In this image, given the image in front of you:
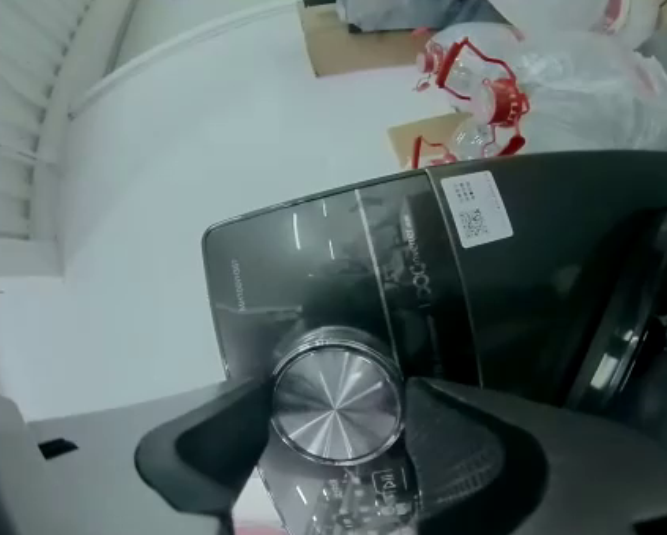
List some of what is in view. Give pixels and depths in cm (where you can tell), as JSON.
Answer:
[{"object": "washing machine", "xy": [533, 280]}, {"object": "dial", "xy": [333, 395], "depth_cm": 9.3}]

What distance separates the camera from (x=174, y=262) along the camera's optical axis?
1020 millimetres

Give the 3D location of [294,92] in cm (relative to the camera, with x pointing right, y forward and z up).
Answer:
(-19.8, 101.0, 87.3)

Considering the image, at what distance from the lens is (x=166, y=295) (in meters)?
1.020

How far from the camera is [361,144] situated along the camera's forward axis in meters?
0.990

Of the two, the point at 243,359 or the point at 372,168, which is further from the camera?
the point at 372,168

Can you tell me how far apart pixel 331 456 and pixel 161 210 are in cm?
133.1

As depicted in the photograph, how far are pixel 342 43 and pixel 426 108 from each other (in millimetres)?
580

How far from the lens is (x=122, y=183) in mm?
1047

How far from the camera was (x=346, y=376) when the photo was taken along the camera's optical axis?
0.310ft

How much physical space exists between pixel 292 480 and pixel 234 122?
4.369 feet

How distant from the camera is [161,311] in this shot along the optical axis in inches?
40.18

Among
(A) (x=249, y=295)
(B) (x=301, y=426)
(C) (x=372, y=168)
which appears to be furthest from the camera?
(C) (x=372, y=168)

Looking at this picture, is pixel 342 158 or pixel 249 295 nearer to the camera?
pixel 249 295

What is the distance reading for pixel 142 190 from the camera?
1.038 metres

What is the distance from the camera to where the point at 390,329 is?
4.29 inches

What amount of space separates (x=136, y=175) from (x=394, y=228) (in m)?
1.539

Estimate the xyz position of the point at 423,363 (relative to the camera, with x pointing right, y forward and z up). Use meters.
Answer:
(0.043, 0.106, -0.047)
